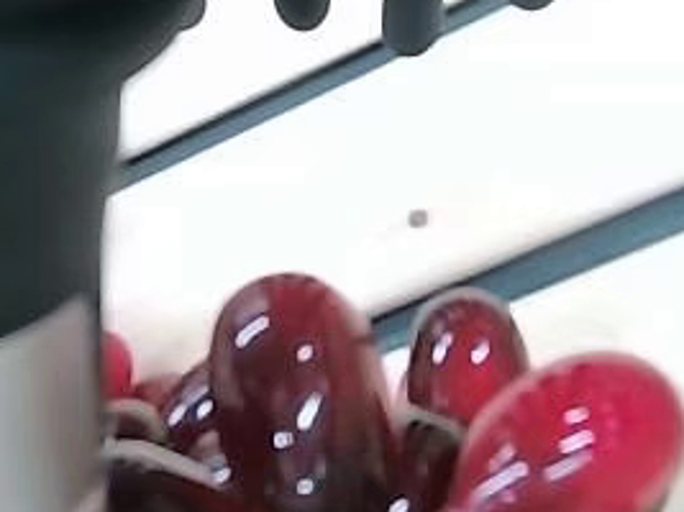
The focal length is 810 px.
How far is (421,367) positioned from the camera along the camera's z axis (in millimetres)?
138

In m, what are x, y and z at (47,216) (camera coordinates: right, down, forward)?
(-0.021, -0.003, 0.057)

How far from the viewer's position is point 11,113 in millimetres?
50

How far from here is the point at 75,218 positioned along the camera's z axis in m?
0.060

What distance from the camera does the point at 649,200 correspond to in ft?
0.619

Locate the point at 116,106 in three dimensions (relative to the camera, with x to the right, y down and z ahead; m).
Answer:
(-0.017, -0.011, 0.058)

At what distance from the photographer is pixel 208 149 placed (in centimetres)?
23.5

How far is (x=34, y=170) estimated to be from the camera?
2.14 inches

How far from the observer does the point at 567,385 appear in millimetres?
108

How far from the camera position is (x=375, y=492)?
0.103m

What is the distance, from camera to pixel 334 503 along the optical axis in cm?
10.1
